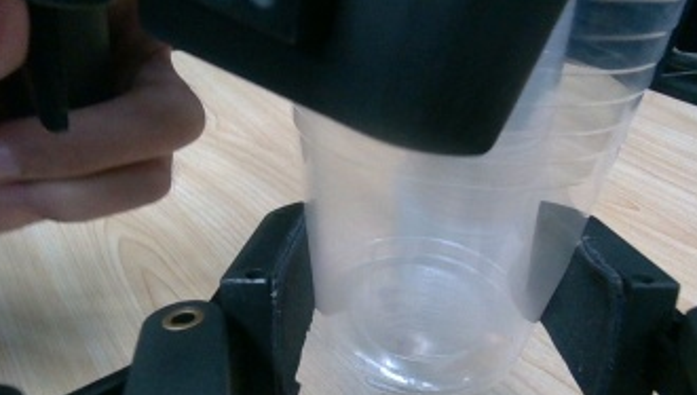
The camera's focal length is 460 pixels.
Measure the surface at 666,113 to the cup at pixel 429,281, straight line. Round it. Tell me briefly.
That's roughly 18 inches.
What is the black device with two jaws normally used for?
It is used for gripping and holding objects.
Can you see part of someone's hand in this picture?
Yes, on the left.
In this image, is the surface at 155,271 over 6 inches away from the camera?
Yes.
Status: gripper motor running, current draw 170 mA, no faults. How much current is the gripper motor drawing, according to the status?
170 mA
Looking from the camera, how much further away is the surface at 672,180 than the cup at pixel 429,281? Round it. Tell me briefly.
Estimated 10 inches.
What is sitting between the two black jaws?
A clear plastic cup
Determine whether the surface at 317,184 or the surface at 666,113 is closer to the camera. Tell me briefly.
The surface at 317,184 is nearer.
